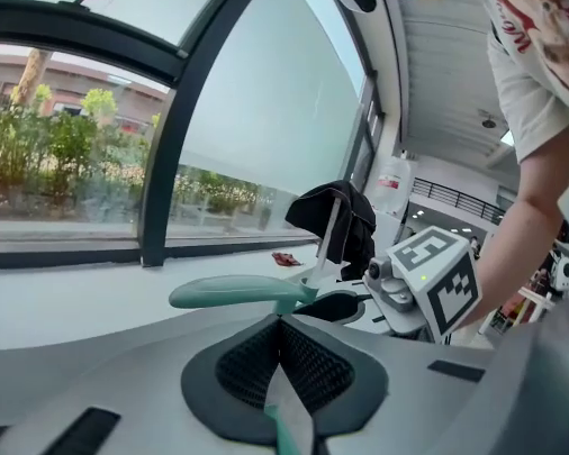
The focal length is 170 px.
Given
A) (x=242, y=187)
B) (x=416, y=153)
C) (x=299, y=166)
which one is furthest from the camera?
(x=416, y=153)

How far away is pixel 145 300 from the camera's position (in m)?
0.345

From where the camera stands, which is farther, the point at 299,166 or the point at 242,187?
the point at 299,166

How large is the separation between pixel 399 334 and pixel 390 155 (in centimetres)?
296.8

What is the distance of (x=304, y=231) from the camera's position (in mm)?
1550

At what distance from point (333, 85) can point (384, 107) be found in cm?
180.8

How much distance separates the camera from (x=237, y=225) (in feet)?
2.994

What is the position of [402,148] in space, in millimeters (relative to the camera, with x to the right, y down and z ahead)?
(2661, -1787, 3229)

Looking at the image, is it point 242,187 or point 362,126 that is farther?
point 362,126

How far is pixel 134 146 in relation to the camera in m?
0.422

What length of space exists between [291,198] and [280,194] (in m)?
0.138

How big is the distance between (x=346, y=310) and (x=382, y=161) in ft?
9.461

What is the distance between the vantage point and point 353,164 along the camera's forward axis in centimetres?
178.0

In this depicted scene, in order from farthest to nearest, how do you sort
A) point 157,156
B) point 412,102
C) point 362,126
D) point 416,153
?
point 416,153 > point 412,102 > point 362,126 > point 157,156

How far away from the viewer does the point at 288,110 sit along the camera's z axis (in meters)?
0.875

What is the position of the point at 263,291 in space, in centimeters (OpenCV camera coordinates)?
(-1.7, 5.2, 13.2)

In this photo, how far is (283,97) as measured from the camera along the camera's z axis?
31.77 inches

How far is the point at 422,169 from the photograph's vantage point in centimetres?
482.4

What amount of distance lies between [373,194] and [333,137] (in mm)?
622

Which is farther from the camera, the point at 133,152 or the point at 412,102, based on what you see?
the point at 412,102

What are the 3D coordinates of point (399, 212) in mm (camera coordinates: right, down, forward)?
(1083, -141, 1426)

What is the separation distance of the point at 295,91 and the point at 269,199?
0.678 meters

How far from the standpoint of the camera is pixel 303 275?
849 mm
